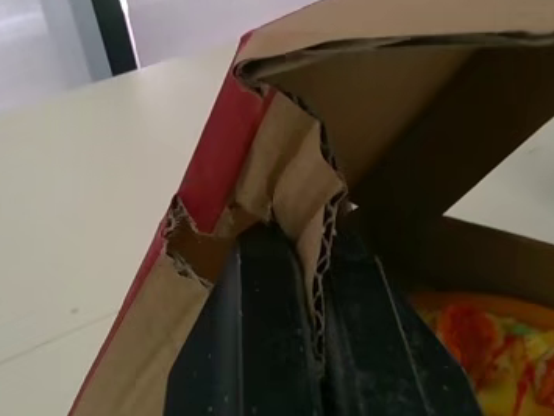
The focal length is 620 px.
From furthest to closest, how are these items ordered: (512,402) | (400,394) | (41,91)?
(41,91)
(512,402)
(400,394)

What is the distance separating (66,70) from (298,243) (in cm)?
80.2

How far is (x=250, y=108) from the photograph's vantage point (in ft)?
0.265

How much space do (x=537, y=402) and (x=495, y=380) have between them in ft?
0.052

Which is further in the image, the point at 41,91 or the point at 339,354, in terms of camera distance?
the point at 41,91

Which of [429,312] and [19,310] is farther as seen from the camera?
[19,310]

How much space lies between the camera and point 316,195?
0.080 meters

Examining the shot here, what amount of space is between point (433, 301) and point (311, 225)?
20.3cm

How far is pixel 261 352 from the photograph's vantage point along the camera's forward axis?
6.4 cm

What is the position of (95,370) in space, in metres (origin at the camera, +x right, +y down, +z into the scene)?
(-0.043, 0.039, 0.146)

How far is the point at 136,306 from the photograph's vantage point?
0.116 meters

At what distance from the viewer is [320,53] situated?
7.5cm

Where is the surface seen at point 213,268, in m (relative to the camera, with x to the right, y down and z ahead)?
(-0.010, 0.009, 0.095)

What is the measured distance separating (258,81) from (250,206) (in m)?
0.018

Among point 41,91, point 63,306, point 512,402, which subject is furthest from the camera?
point 41,91

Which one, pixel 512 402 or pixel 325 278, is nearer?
pixel 325 278

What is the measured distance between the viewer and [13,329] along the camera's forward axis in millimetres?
351

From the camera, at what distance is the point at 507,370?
0.756 ft

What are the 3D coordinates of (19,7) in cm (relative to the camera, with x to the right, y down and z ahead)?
(-32.6, -25.6, 74.4)

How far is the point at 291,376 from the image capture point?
62mm

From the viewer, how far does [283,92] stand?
79 mm

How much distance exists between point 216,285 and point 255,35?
35 millimetres
